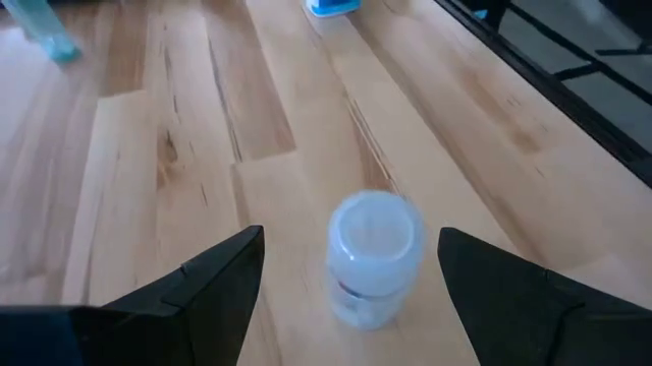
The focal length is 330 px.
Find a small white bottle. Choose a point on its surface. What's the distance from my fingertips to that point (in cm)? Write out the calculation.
Where the fingertips would meet: at (358, 243), depth ≈ 11.0 cm
Small white bottle: at (377, 235), depth ≈ 10.5 cm
Ahead = object depth − fingertip depth = 10.5 − 11.0 = -0.5 cm
Right of the fingertips ≈ 0.6 cm
Down from the fingertips ≈ -0.3 cm
Total distance = √(ahead² + right² + down²) = √((-0.5)² + 0.6² + (-0.3)²) = 0.8 cm
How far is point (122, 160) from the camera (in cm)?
21.2
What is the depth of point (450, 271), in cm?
9.8
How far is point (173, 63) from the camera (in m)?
0.278
